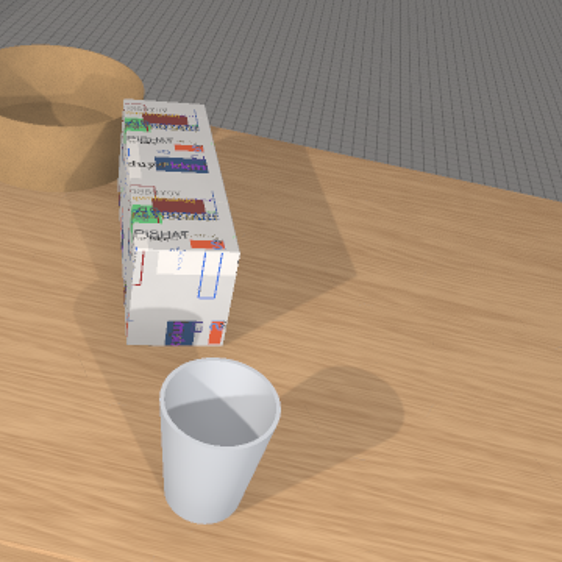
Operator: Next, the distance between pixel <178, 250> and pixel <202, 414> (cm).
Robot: 13
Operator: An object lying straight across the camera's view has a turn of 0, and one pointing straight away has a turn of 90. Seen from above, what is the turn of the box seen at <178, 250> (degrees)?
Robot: 79
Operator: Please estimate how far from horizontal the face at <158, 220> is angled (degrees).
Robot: 0
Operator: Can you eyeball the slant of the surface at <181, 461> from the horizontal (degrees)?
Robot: 83
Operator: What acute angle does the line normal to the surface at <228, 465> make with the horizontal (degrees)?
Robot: 7
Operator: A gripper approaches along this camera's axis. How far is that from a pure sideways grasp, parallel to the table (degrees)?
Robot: 38
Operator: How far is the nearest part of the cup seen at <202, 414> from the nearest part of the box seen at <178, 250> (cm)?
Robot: 11
